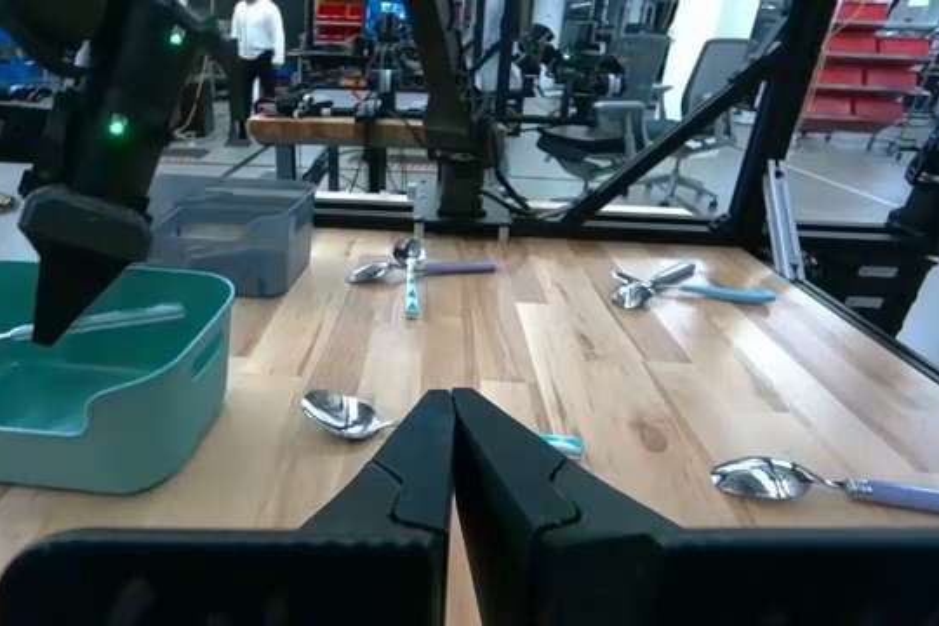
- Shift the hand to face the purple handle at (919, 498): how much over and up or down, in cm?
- 27.9 centimetres to the right, then 14.7 centimetres down
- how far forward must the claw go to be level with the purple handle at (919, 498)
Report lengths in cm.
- approximately 16.5 centimetres
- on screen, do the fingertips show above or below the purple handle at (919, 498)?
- above
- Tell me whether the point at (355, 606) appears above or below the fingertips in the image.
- below
